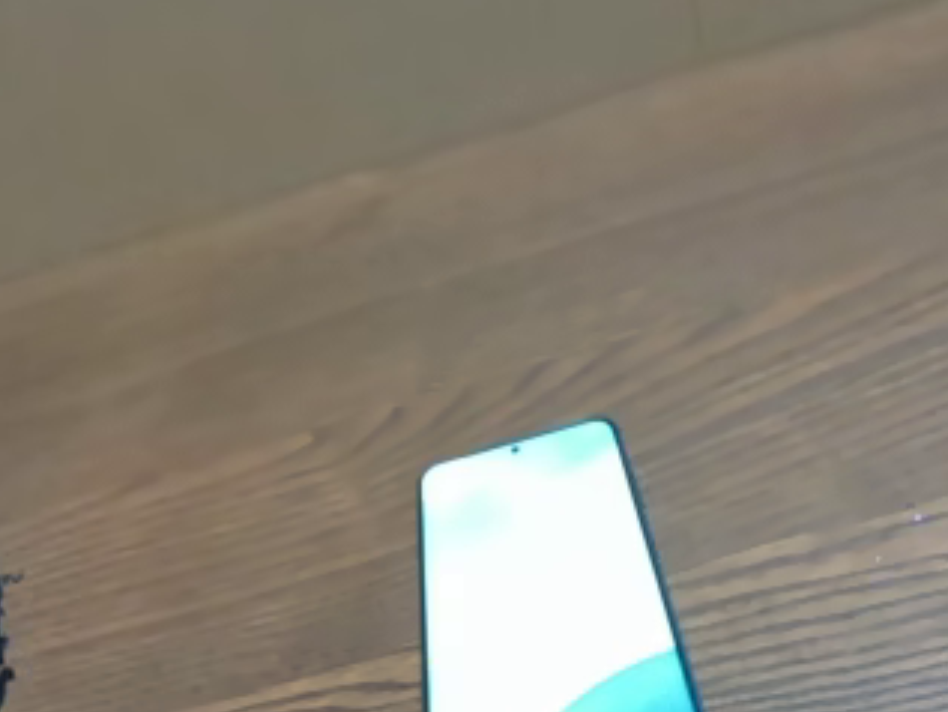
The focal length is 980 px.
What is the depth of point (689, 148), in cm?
53.2
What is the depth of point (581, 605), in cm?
29.2
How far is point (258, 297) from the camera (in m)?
0.53
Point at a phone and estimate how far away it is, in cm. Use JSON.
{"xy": [560, 686], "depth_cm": 27.0}
